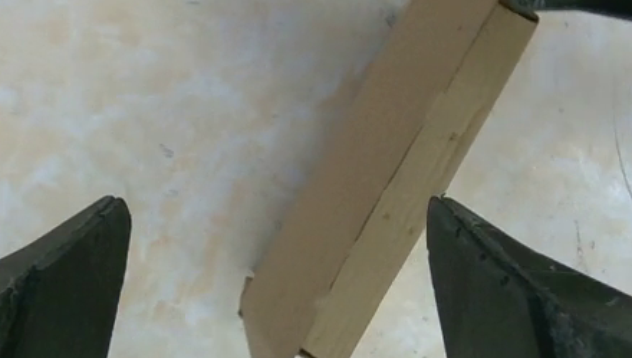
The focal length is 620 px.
Prompt: How far does the camera sit from the spot at column 89, row 66? Use millimetres. Just the number.
Response: 366

Prompt: Find the real distance, not the image one, between the spot at column 346, row 52 and the spot at column 148, row 143. Use millimetres. Just the number.
Response: 130

Prompt: What's the camera depth reading for the spot at column 178, row 128? Use millimetres. Just the number.
Response: 366

Prompt: Could you tell me how far apart the spot at column 89, row 66 and the spot at column 178, row 128 really are? Use millimetres. Just the number.
Response: 67

Prompt: Camera distance of the spot at column 183, row 55? Use millimetres. Just the number.
Response: 366

